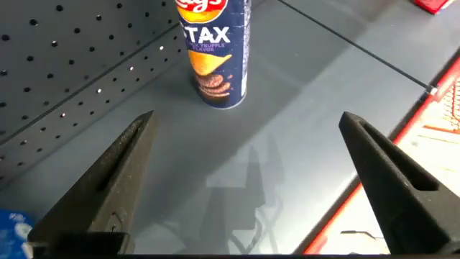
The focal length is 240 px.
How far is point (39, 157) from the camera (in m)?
0.272
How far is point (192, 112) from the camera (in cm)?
30.2
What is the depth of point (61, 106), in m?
0.252
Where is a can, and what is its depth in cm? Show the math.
Pixel: (215, 50)
Opposite edges: (188, 54), (248, 54)
Size in pixels = 248 - 188 = 60 px
Real size ~ 5.5 cm
Distance = focal length * real size / size in pixels = 240 * 5.5 / 60 = 22.0 cm
